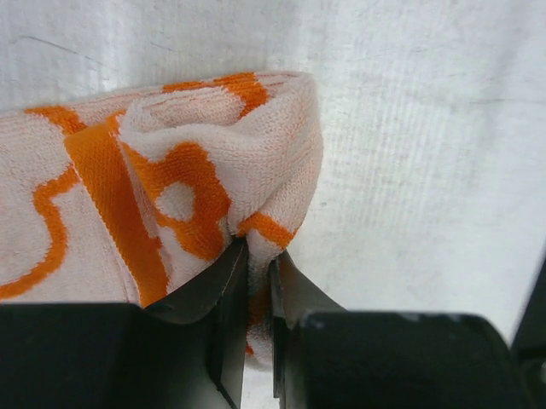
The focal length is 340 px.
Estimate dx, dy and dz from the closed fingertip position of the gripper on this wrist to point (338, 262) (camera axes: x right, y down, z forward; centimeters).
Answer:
(4.1, 1.2, 3.2)

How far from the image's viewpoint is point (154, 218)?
0.127 metres

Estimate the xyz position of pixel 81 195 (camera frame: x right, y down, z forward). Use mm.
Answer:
(-72, -5, 127)

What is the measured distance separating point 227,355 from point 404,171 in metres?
0.140

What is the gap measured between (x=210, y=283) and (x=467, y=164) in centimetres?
16.3

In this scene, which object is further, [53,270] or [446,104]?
[446,104]

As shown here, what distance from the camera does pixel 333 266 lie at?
0.181 m

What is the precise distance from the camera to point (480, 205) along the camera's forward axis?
0.653ft

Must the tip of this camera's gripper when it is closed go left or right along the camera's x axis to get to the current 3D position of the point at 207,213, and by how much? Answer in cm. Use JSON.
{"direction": "left", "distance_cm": 1.8}

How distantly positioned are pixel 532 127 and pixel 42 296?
265 millimetres

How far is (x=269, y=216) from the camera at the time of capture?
0.120m

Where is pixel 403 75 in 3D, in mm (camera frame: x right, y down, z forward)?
(62, -63, 158)

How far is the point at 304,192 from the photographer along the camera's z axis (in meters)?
0.125

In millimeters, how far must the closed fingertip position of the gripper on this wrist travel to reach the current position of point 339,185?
51

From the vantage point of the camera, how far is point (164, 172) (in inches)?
4.53

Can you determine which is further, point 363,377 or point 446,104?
point 446,104

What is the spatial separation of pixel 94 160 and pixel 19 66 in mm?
41

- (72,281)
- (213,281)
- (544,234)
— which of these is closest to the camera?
(213,281)

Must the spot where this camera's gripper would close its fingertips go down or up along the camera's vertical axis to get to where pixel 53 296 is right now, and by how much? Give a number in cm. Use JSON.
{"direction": "down", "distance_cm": 2.0}

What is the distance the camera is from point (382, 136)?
165 mm

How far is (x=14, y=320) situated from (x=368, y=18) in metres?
0.161

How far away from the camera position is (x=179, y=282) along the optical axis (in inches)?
5.39

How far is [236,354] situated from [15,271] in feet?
0.329

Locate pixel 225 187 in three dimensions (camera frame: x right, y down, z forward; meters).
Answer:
(-0.016, -0.007, 0.120)

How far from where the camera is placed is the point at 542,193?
211mm

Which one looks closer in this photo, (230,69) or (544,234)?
(230,69)

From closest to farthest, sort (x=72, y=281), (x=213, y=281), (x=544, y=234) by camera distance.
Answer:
(x=213, y=281) → (x=72, y=281) → (x=544, y=234)
